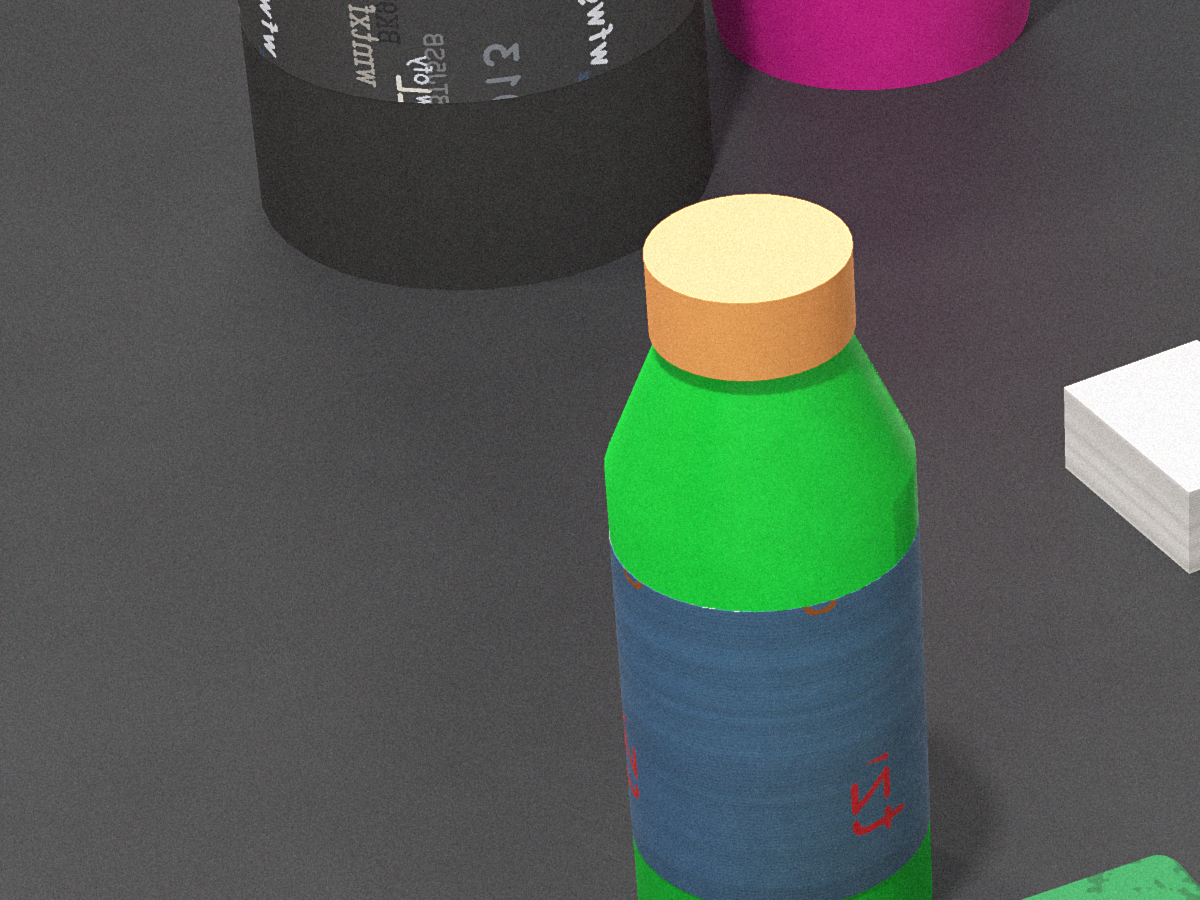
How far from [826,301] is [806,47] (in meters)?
0.284

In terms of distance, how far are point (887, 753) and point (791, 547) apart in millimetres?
45

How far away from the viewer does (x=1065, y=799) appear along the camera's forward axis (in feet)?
2.636

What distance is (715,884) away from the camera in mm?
761

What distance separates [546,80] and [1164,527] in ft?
0.487

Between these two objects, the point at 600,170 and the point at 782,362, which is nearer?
the point at 782,362

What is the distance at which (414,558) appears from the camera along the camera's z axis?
0.872 m

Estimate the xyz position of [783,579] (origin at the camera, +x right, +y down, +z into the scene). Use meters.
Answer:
(0.026, 0.019, 0.728)

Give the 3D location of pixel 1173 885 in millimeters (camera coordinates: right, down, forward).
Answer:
(81, 62, 719)

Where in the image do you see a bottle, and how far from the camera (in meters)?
(767, 574), 0.727 meters

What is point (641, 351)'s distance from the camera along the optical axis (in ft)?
3.028

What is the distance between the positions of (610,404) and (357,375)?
1.90 inches

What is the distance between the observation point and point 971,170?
3.180ft

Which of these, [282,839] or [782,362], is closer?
[782,362]

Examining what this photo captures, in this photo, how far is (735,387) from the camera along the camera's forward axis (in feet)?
2.365

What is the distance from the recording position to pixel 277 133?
3.114 ft

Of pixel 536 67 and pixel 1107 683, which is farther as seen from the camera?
pixel 536 67

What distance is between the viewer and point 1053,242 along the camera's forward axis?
945mm
